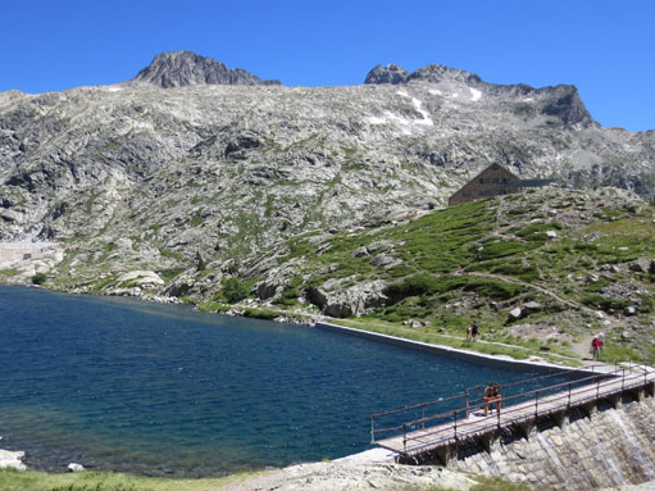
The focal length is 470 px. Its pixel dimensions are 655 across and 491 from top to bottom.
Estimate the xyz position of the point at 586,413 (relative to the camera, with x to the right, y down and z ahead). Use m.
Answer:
(18.82, 12.32, 35.53)

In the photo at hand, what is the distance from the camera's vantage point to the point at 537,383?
1943 inches

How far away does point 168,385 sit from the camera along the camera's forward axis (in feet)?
159

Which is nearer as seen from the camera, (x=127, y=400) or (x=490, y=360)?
(x=127, y=400)

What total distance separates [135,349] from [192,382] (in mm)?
22060

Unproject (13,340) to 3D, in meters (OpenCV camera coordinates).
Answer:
(-48.95, 14.86, 70.28)

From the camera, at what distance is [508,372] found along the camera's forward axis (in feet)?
182

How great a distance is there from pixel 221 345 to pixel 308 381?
2530 cm

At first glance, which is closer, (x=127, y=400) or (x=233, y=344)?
(x=127, y=400)

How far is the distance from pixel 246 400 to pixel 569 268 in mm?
61770

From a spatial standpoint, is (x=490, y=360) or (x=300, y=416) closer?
(x=300, y=416)

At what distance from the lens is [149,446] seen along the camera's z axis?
106ft

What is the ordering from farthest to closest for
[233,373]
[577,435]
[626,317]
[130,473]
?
[626,317], [233,373], [577,435], [130,473]

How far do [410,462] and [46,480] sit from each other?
19358 mm

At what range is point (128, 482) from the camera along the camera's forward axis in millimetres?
23461

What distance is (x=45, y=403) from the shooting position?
40798 mm

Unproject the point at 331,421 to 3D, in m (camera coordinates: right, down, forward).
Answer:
(0.25, 14.60, 38.97)

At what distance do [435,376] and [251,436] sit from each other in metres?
25.8

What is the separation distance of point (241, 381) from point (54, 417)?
62.5 ft

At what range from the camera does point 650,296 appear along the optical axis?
6658cm

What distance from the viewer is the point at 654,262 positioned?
2891 inches

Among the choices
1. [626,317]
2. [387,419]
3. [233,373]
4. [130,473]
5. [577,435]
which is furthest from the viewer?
[626,317]

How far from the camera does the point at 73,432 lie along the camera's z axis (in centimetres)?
3409
